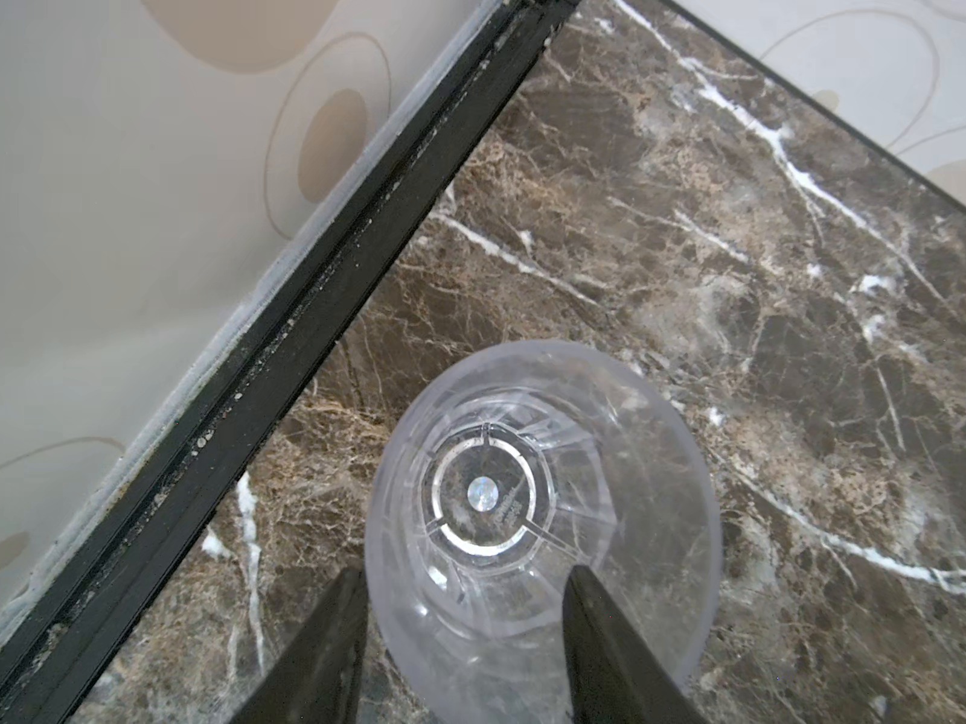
required vertical end effector shift to the marble, wrist frame (cm; use signs: + is down): -5.5
the black frame rail at pixel x=35, y=682 in-plane TCP correction (cm; use signs: + is right and down): -19.3, 11.7
tool tip to the black frame rail at pixel x=35, y=682 along axis (cm): 4.5
